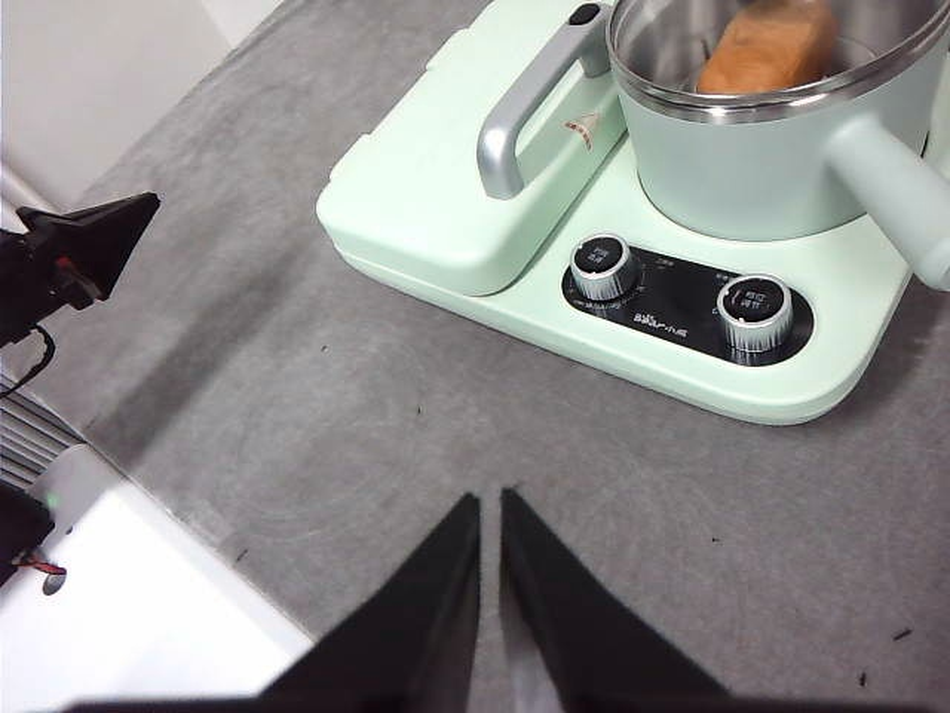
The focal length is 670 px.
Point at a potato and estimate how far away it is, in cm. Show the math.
Pixel: (765, 49)
Edge pixels: (714, 48), (833, 48)
Span in the image = 833 - 714 = 119 px
Real span ~ 5.9 cm
Distance from the camera = focal length * real span / span in the image = 670 * 5.9 / 119 = 33.2 cm
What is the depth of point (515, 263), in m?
0.391
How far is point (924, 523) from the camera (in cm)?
30.6
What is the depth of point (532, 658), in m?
0.089
